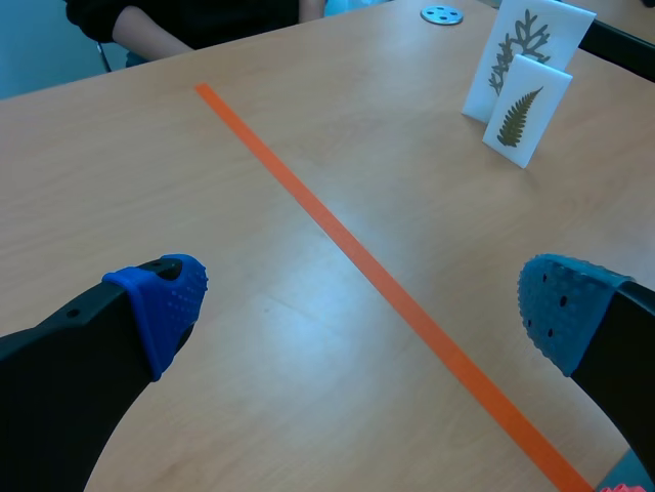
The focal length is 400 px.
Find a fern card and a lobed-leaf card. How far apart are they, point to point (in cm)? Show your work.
Fern card: at (522, 108), depth ~ 43.6 cm
Lobed-leaf card: at (527, 40), depth ~ 43.6 cm
Difference in the image plane ~ 7.5 cm
Depth difference = 43.6 - 43.6 = 0.0 cm
Distance = sqrt(difference in the image plane**2 + depth difference**2) = sqrt(7.5**2 + 0.0**2) = 7.5 cm
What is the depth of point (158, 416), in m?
0.280
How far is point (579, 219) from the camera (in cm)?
41.7
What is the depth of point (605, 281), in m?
0.080
